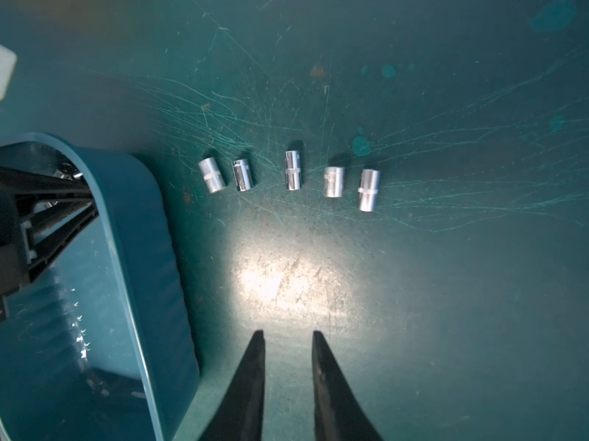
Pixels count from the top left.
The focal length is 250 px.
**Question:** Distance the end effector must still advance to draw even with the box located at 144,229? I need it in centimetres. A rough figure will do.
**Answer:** 9

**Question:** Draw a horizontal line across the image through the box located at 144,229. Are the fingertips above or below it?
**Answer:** below

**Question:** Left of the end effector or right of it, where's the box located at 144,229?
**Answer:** left

